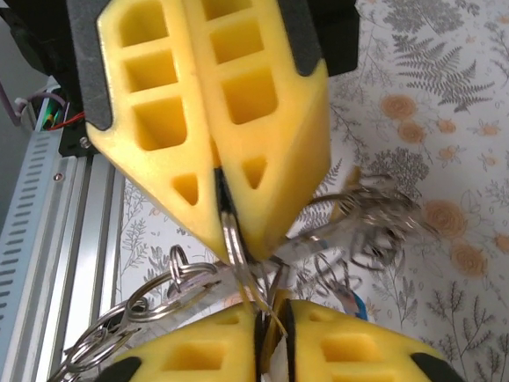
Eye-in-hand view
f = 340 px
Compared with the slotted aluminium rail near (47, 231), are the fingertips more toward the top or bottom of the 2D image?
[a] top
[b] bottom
b
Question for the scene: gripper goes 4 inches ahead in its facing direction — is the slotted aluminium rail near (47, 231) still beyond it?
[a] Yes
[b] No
a
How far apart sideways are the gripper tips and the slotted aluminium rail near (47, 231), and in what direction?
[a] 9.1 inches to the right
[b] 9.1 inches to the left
b
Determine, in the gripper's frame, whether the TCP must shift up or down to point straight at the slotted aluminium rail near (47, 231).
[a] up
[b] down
b
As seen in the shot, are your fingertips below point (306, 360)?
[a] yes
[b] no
b
